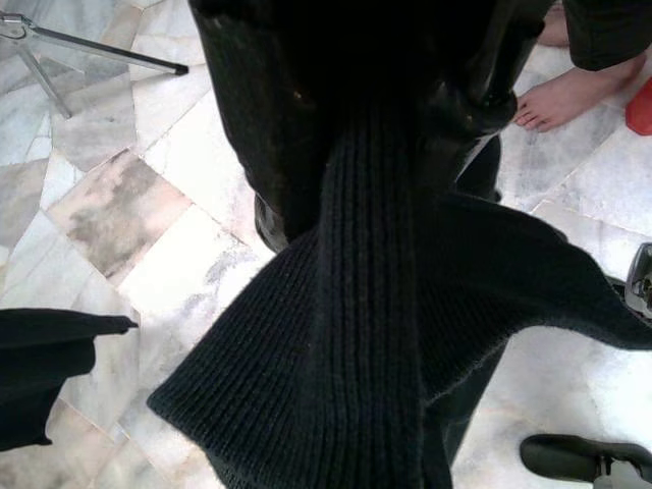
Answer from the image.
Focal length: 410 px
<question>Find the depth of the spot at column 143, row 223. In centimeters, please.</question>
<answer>102.9 cm</answer>
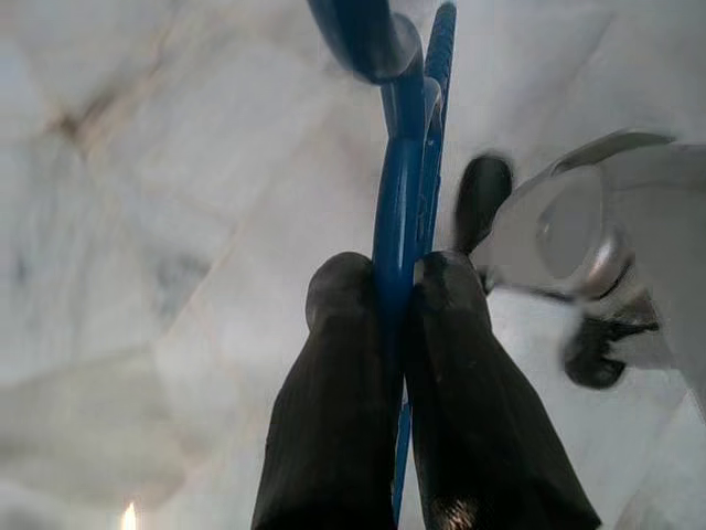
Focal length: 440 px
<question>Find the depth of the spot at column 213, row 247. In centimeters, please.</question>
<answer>60.6 cm</answer>
